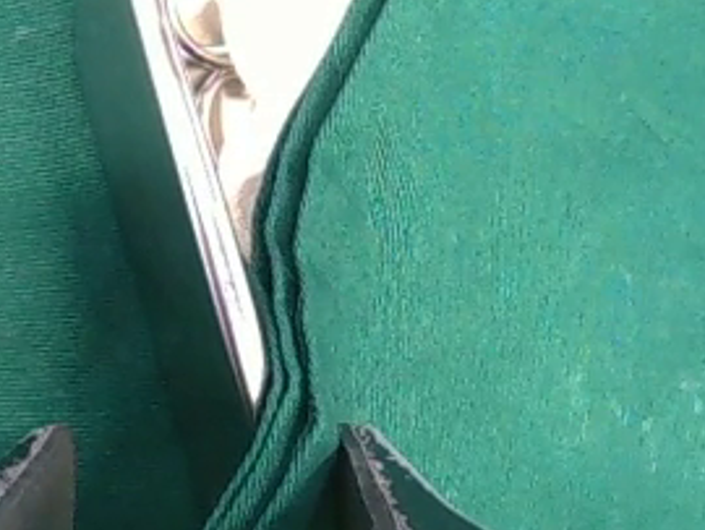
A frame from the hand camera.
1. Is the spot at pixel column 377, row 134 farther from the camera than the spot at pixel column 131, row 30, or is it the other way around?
The spot at pixel column 377, row 134
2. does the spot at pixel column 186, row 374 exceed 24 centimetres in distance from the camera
No
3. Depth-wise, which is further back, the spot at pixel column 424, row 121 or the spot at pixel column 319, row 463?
The spot at pixel column 424, row 121
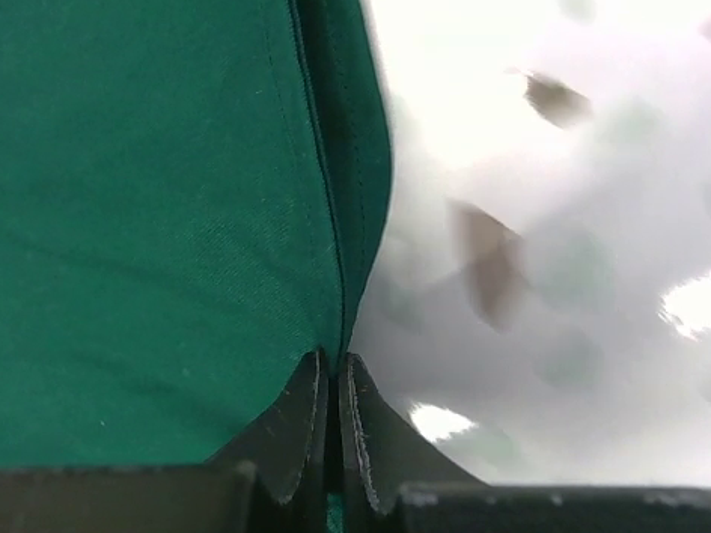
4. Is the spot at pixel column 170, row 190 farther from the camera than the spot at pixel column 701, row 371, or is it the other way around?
The spot at pixel column 170, row 190
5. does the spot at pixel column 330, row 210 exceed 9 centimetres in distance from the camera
Yes
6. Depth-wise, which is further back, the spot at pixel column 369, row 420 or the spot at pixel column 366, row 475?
The spot at pixel column 369, row 420
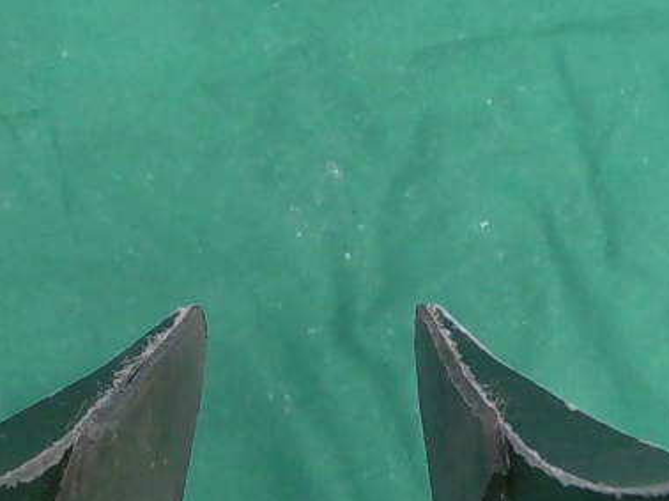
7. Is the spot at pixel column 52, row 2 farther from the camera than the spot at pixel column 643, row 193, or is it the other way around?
The spot at pixel column 643, row 193
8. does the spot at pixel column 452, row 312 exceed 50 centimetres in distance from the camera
No
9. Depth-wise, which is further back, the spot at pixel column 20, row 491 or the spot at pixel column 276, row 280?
The spot at pixel column 276, row 280
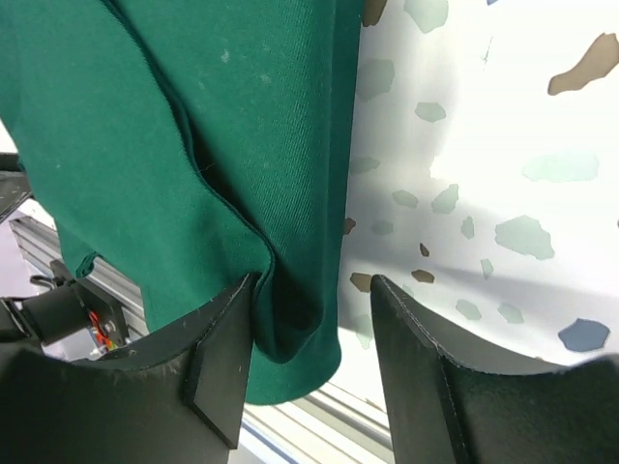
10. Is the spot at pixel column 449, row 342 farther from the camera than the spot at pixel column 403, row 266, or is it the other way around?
The spot at pixel column 403, row 266
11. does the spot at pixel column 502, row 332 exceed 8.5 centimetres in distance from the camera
Yes
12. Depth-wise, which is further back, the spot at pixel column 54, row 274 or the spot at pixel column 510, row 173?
The spot at pixel column 54, row 274
